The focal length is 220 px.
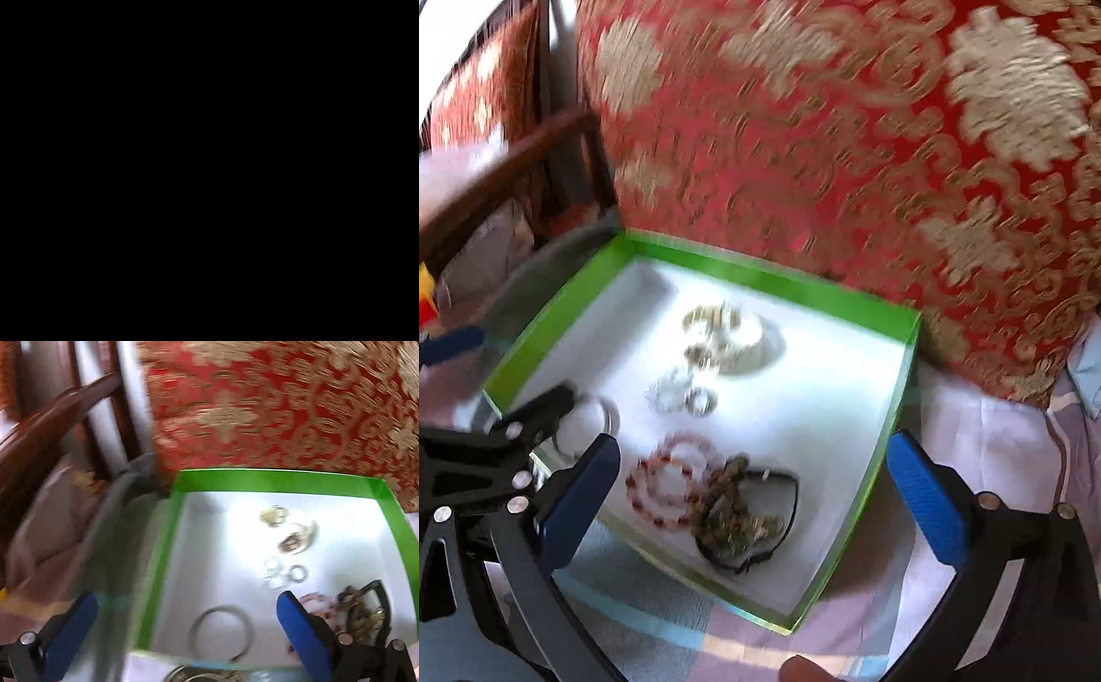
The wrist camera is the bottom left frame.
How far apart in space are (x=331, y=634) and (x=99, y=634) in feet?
0.618

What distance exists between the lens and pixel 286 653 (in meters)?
0.166

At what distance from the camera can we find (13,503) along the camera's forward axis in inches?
4.69

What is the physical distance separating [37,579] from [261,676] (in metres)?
0.210

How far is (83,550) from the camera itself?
160mm

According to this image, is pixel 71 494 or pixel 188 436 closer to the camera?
pixel 71 494

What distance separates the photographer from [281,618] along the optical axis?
0.099 metres

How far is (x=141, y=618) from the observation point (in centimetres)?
13.9

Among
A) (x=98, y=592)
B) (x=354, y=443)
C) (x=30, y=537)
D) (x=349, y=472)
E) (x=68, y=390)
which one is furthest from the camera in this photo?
(x=68, y=390)

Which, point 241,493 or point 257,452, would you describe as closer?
point 257,452

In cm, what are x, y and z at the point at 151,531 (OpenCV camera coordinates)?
(-7.5, 2.6, 27.8)

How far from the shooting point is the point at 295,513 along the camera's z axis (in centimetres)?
26.8

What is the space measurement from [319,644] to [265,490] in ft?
0.704

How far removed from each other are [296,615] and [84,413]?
0.920 feet

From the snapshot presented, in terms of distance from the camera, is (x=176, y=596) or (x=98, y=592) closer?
(x=98, y=592)

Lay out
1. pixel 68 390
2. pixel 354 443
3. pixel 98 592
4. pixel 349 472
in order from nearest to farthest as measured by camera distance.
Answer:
pixel 98 592
pixel 354 443
pixel 349 472
pixel 68 390

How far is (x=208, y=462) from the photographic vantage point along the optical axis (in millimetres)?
245

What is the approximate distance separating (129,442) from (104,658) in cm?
33.0

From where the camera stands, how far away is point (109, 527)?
202 mm

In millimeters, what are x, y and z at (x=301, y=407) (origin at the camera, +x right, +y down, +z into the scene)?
(89, -101, 182)

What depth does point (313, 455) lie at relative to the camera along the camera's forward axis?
220 mm

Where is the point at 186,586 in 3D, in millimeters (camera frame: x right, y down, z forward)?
(-24, 80, 227)

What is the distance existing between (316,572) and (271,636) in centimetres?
9.1
